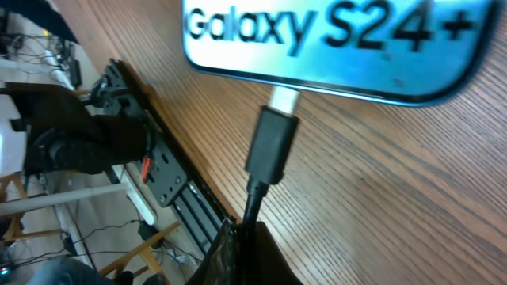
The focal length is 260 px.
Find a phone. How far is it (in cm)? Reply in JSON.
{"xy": [391, 51], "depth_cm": 4.7}
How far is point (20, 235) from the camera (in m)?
2.444
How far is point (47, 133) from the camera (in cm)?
22.7
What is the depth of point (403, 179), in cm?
22.2
